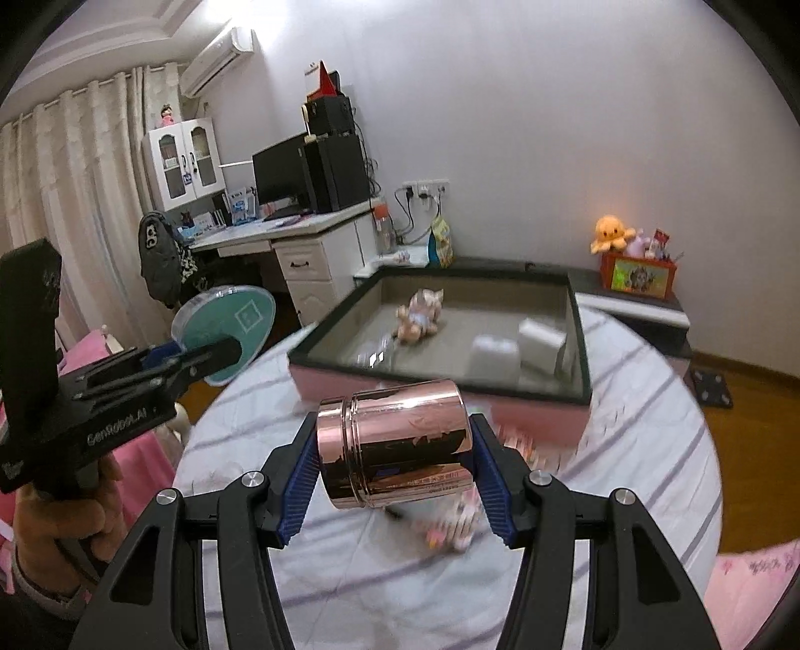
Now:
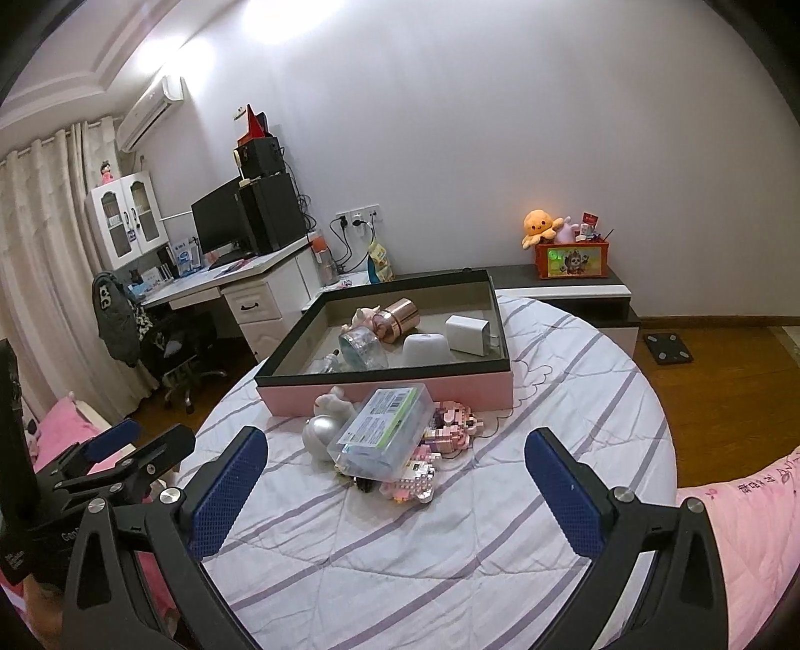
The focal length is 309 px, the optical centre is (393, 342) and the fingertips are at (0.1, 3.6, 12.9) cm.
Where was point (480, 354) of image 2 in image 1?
[551, 374]
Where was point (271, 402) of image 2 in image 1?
[302, 385]
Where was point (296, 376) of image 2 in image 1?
[336, 363]
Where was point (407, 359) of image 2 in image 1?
[471, 366]
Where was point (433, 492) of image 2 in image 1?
[472, 538]
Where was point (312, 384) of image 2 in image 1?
[354, 374]
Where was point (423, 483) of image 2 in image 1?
[465, 530]
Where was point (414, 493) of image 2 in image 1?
[452, 538]
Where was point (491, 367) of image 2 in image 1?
[569, 399]
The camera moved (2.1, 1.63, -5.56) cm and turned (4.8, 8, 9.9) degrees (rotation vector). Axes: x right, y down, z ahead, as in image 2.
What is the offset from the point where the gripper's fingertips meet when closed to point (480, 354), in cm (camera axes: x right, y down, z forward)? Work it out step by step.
In image 1: (551, 374)
Lens distortion: too large to triangulate
Depth by eye ≈ 35.8 cm
Right of the camera ≈ 10.3 cm
Down from the camera ≈ 1.4 cm
Offset = (right, down, depth) − fingertips = (10.3, 1.4, 35.8) − (0.1, 3.6, 12.9) = (10.2, -2.2, 22.9) cm
Would the fingertips close on that exact spot? no
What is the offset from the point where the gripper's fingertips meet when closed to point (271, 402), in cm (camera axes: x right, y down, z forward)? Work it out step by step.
In image 1: (302, 385)
Lens distortion: too large to triangulate
Depth by eye ≈ 34.8 cm
Right of the camera ≈ -14.8 cm
Down from the camera ≈ 7.2 cm
Offset = (right, down, depth) − fingertips = (-14.8, 7.2, 34.8) − (0.1, 3.6, 12.9) = (-14.9, 3.6, 21.9) cm
Would the fingertips close on that exact spot? no
